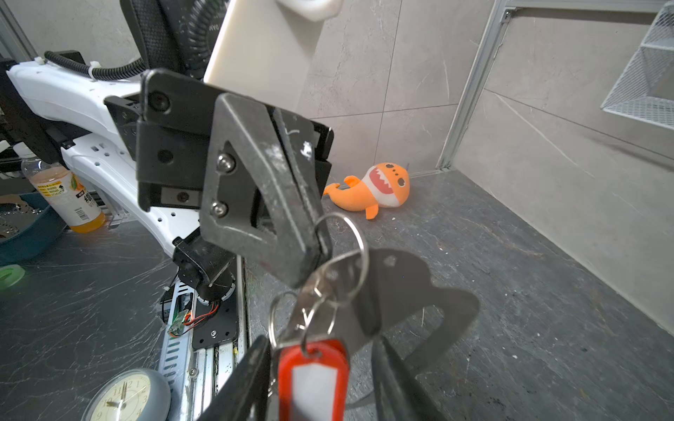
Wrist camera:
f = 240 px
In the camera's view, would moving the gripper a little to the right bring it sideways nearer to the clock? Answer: no
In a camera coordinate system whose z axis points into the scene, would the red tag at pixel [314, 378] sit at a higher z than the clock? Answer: no
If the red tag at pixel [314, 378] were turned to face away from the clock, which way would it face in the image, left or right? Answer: right
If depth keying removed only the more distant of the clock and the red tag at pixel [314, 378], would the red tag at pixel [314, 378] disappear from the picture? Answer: no
